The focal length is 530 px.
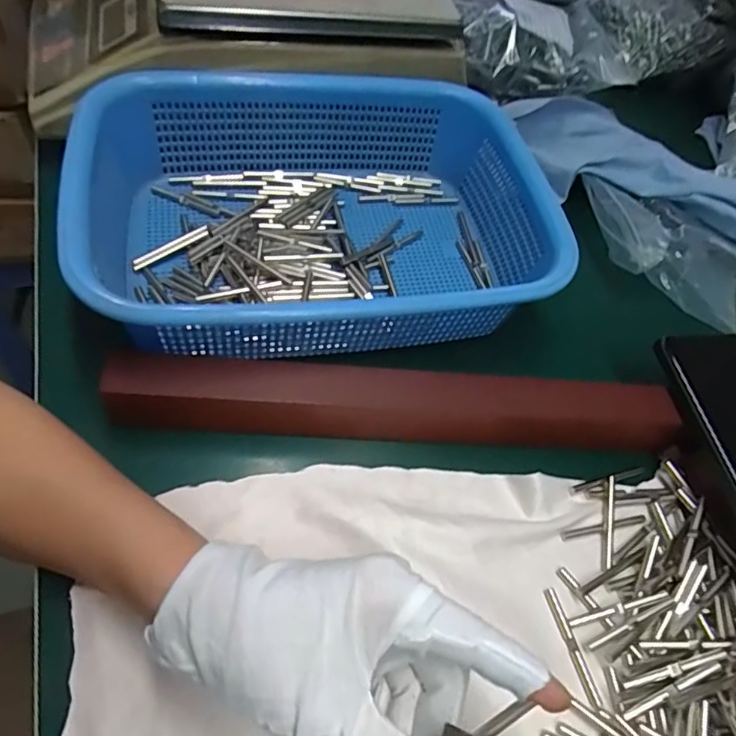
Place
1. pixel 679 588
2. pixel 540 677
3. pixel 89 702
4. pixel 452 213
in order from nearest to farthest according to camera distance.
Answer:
pixel 540 677, pixel 89 702, pixel 679 588, pixel 452 213

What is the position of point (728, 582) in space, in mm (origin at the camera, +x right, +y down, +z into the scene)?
(190, 113, 279)

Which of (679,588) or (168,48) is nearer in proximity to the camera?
(679,588)

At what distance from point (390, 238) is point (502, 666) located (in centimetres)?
29.2

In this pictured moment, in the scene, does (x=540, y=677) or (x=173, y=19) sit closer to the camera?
(x=540, y=677)

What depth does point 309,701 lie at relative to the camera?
17.4 cm

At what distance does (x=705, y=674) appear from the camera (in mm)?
251

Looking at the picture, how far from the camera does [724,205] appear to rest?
41.9 centimetres

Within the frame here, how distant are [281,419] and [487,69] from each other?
346mm

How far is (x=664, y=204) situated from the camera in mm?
439

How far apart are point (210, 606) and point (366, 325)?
0.168 metres

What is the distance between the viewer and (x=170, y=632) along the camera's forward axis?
190 mm

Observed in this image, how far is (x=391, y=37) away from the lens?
376mm

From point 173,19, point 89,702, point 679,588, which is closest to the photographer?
point 89,702

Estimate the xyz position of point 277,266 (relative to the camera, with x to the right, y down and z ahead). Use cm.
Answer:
(-6.0, -6.7, 35.2)

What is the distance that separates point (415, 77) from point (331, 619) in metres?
0.370

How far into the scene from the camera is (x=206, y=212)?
1.252ft

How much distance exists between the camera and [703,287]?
0.417m

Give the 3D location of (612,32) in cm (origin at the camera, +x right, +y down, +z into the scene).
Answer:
(26.3, -36.0, 56.7)

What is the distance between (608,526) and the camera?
0.299 m

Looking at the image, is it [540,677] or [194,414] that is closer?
[540,677]

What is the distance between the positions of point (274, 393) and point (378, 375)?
0.056 meters

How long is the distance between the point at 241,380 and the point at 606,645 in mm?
225
